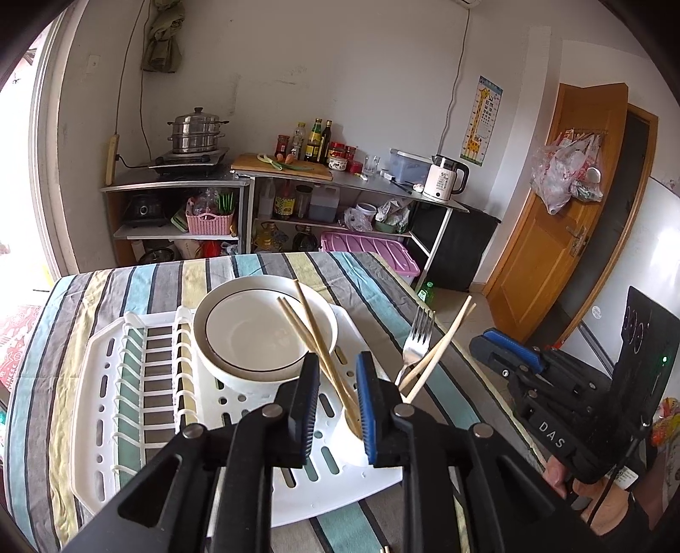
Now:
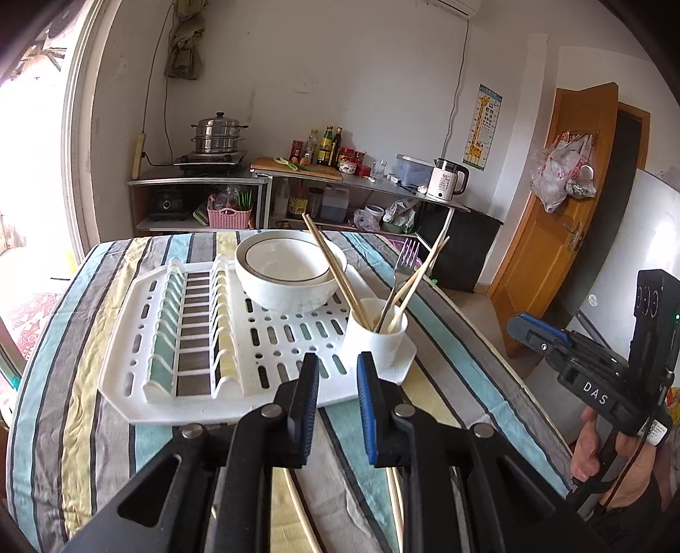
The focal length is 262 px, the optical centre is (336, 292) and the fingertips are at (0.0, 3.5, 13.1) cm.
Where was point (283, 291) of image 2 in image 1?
[250, 385]
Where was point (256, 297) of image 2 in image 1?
[222, 380]
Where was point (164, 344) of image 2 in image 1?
[126, 425]
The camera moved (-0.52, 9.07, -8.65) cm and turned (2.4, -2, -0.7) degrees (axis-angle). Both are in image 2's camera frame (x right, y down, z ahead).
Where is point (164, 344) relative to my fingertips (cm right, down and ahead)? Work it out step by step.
Same point in image 1: (126, 425)
Lens distortion: too large to triangulate
Depth ~ 24.9 cm
Right of the camera ~ -19.7 cm
Down from the camera ~ 5.9 cm
Offset = (right, down, depth) - fingertips = (-19.7, 5.9, 24.9) - (0.0, 3.5, 13.1) = (-19.7, 2.4, 11.8) cm
Between the fingers? no
